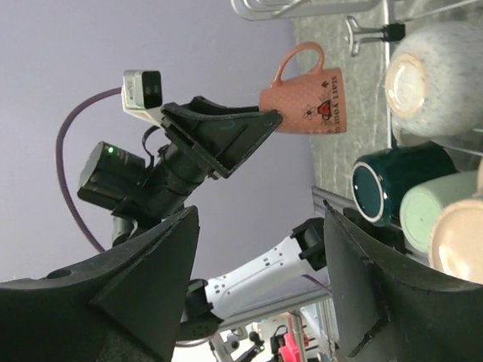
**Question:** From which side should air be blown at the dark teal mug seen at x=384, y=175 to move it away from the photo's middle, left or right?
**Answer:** left

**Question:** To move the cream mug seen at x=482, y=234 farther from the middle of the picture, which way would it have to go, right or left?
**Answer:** right

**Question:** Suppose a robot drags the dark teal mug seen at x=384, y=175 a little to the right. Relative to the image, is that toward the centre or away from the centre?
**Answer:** away from the centre

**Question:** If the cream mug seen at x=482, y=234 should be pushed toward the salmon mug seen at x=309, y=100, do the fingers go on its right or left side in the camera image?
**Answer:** right

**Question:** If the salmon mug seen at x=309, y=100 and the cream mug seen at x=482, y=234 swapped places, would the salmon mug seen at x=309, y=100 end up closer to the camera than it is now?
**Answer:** yes

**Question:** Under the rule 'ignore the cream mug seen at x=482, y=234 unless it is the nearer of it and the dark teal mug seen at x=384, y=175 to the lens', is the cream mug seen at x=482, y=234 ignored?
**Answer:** no

